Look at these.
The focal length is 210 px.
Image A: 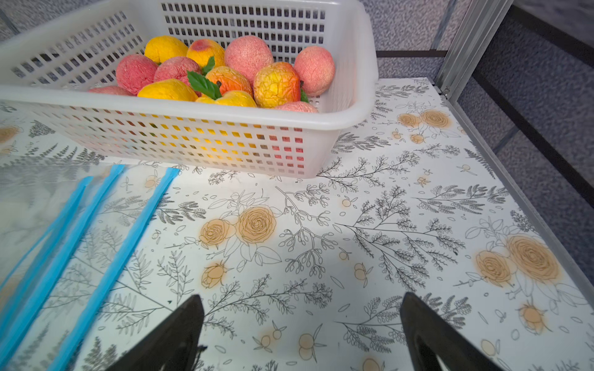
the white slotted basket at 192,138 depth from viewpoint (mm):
195
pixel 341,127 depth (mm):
143
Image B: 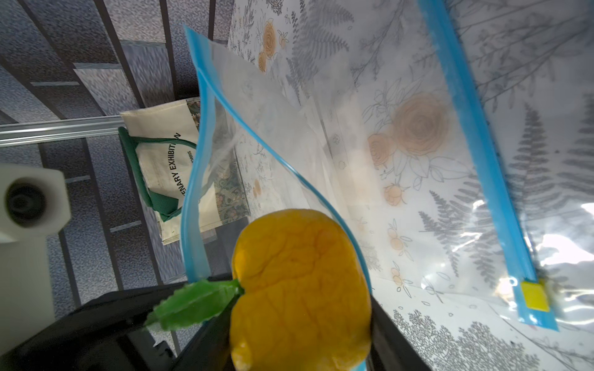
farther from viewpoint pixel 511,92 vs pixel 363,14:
pixel 363,14
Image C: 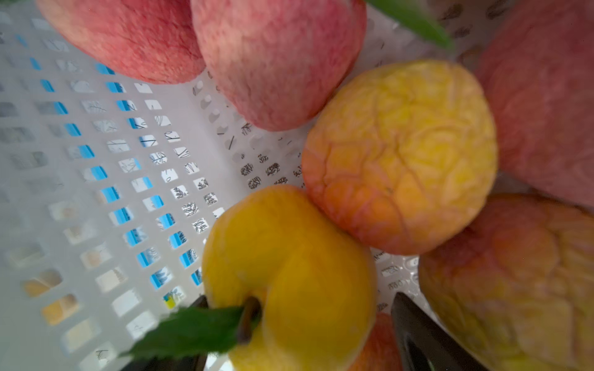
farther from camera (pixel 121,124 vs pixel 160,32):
pixel 121,124
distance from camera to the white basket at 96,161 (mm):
92
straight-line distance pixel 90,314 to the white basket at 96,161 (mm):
58
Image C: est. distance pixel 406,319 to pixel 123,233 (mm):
124
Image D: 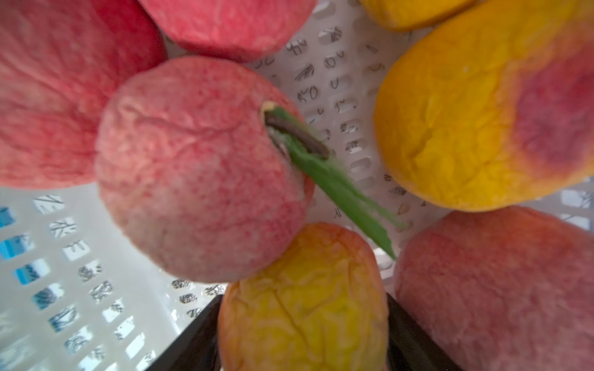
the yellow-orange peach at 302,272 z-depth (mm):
65
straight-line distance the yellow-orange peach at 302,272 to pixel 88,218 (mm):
107
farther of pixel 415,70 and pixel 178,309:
pixel 178,309
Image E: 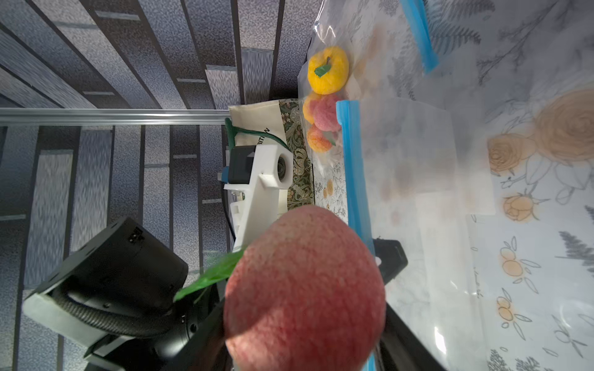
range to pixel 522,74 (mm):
146
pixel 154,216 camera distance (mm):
665
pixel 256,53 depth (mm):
528
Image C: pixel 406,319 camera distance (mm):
83
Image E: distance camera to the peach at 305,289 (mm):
72
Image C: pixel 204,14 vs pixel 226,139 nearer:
pixel 204,14
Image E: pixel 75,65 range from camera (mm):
510
